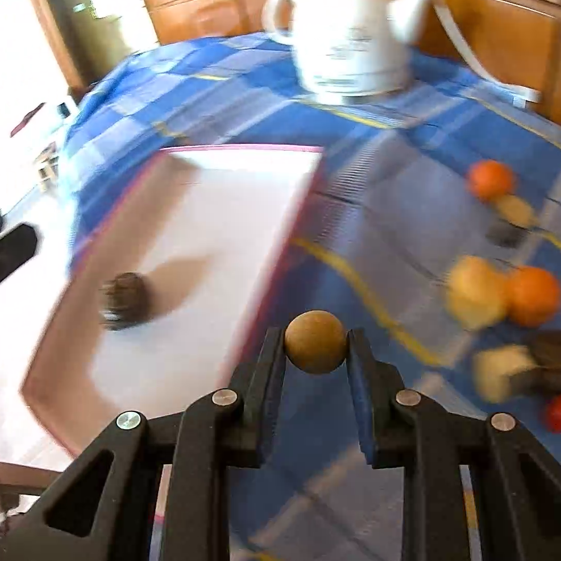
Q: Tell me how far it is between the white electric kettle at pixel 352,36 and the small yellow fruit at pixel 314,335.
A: 332 mm
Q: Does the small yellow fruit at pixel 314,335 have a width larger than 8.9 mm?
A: yes
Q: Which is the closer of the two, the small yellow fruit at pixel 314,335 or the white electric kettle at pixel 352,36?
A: the small yellow fruit
